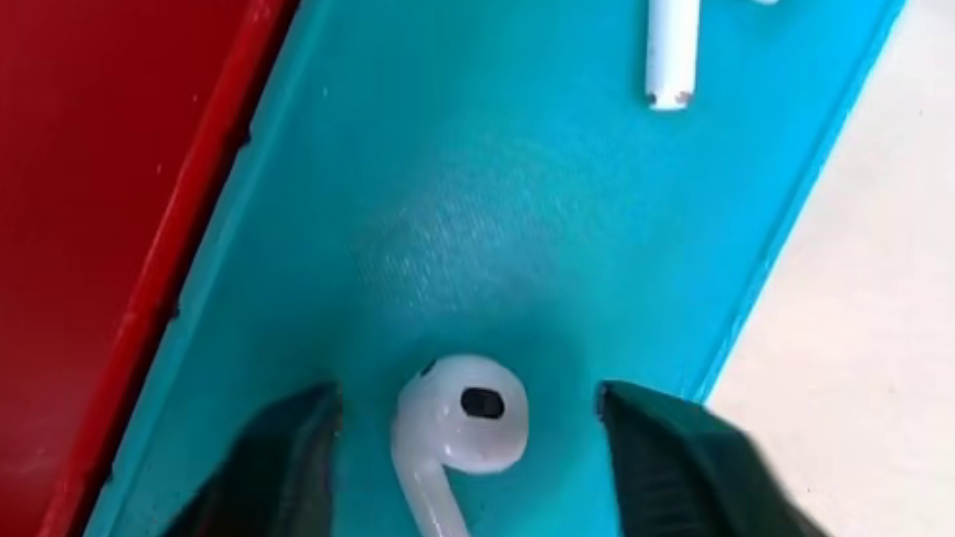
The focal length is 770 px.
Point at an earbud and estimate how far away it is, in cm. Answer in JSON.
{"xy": [456, 446], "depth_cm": 10.0}
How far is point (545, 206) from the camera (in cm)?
10.7
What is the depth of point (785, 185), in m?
0.118
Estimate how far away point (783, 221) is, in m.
0.119
